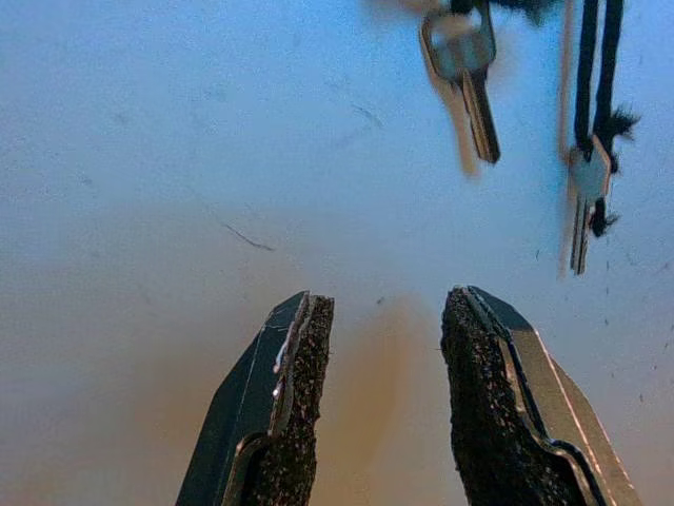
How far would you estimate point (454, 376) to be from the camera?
0.096 meters

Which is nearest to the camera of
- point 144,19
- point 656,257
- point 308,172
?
point 144,19

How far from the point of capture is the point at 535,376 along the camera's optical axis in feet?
0.234

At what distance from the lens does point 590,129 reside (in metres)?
0.132

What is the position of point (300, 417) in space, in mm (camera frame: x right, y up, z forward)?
(-7, -30, 77)

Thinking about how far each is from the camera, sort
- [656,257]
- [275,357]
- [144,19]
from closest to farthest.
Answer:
[275,357], [144,19], [656,257]

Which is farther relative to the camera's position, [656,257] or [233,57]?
[656,257]

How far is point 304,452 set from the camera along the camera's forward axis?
0.257 ft

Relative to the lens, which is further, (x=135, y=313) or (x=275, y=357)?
(x=135, y=313)

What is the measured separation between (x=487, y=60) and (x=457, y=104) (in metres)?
0.014

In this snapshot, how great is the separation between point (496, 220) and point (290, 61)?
79mm

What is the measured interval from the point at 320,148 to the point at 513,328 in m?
0.069

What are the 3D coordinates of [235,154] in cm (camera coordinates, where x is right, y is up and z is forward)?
(-2.8, 2.6, 11.5)

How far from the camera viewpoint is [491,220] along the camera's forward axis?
0.451 ft

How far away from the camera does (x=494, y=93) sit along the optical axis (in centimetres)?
12.3

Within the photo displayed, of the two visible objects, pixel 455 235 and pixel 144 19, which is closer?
pixel 144 19

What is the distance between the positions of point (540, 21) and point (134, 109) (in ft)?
0.363

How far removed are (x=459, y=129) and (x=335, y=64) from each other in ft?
0.132

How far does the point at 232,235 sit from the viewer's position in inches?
4.76

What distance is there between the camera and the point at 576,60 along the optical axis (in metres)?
0.123

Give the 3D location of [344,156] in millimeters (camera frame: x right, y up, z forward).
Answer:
(1, 27, 121)

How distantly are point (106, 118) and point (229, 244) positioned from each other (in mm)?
44

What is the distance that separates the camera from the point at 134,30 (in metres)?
0.100
